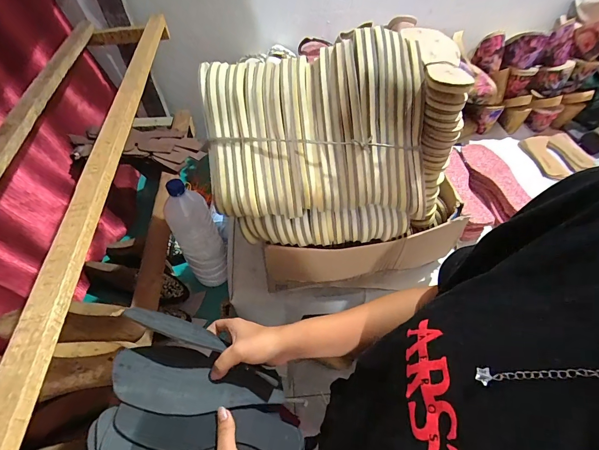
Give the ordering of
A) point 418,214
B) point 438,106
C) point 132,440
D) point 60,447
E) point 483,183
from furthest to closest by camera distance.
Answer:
point 483,183
point 60,447
point 418,214
point 438,106
point 132,440

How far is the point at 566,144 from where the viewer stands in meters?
0.838

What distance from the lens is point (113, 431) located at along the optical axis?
1.013ft

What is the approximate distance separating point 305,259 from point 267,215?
10.2 cm

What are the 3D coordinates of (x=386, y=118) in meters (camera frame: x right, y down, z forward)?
(0.114, -0.139, 0.422)

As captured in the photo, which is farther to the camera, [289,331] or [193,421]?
[289,331]

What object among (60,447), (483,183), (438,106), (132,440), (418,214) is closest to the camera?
(132,440)

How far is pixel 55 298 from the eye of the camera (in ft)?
0.985

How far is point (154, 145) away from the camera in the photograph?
2.575 ft

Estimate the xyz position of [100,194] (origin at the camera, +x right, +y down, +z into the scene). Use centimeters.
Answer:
(-24.2, -3.7, 39.2)

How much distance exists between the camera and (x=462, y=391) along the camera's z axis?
0.190m

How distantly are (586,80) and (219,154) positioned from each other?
2.916ft

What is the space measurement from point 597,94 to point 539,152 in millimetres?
181

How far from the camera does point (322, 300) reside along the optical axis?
62.6 cm

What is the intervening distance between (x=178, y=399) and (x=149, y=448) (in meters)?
0.054

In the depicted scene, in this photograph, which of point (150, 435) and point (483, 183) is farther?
point (483, 183)

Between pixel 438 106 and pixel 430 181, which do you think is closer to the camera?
pixel 438 106

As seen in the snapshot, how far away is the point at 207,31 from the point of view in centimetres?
86.9

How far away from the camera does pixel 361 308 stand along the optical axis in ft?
1.372

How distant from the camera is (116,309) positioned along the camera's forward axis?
0.480m

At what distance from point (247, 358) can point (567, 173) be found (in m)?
0.864

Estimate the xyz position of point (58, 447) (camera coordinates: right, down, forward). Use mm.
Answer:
(-376, 347, 505)

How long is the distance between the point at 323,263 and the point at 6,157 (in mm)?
490
